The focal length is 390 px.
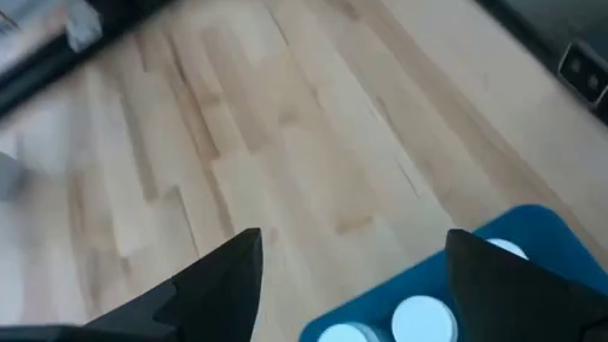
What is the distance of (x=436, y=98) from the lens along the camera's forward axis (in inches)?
14.28

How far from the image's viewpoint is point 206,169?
42.9cm

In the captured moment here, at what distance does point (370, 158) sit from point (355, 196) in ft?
0.126

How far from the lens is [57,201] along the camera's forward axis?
1.623 feet

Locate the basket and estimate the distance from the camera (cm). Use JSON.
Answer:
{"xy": [534, 229], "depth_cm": 24.7}

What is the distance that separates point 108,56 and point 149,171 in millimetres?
227

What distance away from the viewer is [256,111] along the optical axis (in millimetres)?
435

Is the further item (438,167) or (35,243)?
(35,243)

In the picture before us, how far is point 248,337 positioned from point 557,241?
0.224 metres

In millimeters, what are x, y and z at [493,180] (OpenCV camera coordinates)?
(157, 8, 316)

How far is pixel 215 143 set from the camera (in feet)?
1.440

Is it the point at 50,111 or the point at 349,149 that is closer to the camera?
the point at 349,149

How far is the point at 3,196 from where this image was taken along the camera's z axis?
52.3 cm

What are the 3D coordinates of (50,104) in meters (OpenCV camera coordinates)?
(-0.366, -0.096, 0.578)

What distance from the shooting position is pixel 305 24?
0.460 m

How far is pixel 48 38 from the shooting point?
0.616m

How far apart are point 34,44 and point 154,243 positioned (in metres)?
0.437
